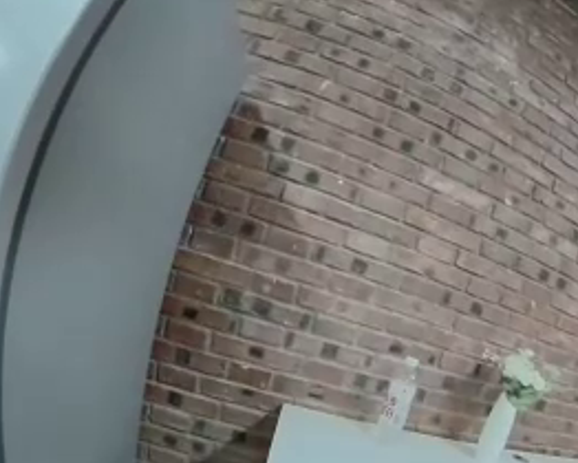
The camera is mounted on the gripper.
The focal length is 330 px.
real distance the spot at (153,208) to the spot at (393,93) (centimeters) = 66
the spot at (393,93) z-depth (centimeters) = 89
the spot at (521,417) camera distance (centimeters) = 74
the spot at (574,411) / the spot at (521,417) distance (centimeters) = 24
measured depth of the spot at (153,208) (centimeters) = 63
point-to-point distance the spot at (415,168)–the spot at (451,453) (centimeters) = 77
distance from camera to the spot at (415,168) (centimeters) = 86
